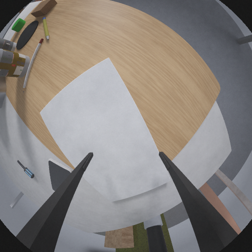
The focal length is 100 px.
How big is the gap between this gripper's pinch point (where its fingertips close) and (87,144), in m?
0.07

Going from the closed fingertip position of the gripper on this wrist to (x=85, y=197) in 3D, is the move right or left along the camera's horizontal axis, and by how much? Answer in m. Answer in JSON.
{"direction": "left", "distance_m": 0.114}

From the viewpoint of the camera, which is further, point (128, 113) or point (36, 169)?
point (36, 169)

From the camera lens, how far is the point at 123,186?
0.537 ft

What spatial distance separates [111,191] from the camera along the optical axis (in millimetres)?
168

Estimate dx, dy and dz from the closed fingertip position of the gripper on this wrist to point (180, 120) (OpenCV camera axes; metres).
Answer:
(0.095, -0.041, 0.047)

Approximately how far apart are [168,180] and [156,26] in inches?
11.83

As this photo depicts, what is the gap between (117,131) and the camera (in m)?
0.13

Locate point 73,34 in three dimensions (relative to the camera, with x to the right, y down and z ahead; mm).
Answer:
(-99, -170, 105)

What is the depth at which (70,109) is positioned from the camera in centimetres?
12.3

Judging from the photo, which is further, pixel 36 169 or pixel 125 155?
pixel 36 169

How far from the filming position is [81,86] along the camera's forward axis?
4.56 inches

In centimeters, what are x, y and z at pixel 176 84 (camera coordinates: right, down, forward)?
(8.4, -6.9, 13.6)

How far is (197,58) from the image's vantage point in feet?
0.39

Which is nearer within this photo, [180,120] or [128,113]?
[128,113]

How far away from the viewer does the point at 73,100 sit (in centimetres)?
12.0

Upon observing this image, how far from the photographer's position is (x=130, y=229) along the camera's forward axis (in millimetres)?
653

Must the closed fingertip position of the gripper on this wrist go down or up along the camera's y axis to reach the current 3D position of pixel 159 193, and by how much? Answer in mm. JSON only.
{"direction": "down", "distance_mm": 147}

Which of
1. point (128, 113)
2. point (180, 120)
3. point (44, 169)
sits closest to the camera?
point (128, 113)

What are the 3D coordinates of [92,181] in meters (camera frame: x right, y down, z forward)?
(-0.065, 0.106, 0.159)

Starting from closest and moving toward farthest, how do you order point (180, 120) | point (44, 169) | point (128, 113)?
point (128, 113)
point (180, 120)
point (44, 169)

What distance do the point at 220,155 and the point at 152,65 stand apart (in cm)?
30.8

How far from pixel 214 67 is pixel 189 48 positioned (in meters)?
1.33

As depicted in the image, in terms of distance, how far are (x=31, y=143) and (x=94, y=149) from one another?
196mm

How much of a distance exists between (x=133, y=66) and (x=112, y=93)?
58 mm

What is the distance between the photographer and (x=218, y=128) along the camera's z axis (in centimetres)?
16.0

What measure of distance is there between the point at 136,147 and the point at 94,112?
0.08 meters
